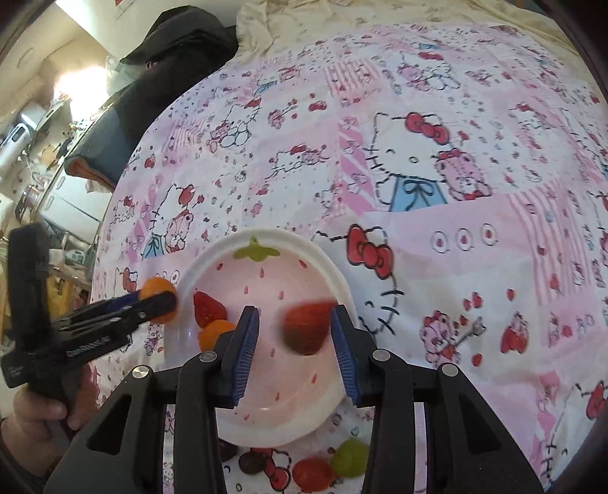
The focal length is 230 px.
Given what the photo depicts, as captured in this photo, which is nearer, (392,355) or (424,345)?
(392,355)

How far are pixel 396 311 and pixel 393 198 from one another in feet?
0.308

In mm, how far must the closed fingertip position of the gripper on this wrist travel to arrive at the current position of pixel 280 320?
80

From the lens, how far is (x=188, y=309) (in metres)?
0.234

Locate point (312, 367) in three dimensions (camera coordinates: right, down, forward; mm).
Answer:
(15, 94, 175)

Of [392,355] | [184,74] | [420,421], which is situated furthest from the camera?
[184,74]

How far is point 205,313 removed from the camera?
8.07 inches

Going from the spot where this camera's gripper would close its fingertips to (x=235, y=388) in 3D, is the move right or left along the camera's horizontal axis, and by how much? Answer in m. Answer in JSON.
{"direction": "left", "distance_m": 0.021}

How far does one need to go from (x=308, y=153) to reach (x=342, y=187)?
7.7cm

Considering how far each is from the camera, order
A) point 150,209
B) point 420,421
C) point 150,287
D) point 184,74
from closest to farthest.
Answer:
point 420,421 → point 150,287 → point 150,209 → point 184,74

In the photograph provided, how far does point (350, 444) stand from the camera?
0.397 feet

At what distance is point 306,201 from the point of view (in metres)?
0.225

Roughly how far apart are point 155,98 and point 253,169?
1.863ft

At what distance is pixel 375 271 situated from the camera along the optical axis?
174 millimetres

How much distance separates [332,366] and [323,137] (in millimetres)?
244

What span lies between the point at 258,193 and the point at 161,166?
0.252 metres

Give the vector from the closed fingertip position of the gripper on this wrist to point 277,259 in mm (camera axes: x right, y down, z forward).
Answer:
(-17, -30, 89)

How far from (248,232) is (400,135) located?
0.618 ft

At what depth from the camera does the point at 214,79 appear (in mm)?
476

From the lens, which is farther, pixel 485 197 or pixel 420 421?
pixel 485 197

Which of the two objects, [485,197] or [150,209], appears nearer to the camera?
[485,197]

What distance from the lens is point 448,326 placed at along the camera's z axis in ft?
0.444

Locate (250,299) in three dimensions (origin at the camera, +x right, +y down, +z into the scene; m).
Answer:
(-0.044, 0.046, 0.225)

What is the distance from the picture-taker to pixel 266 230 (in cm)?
21.8

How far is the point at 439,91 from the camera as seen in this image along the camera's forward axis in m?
0.205

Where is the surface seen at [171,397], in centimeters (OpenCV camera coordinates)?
(-4.2, 5.0, 6.1)

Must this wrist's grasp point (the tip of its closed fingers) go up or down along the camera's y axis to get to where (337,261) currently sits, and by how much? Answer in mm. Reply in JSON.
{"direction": "up", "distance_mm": 29}
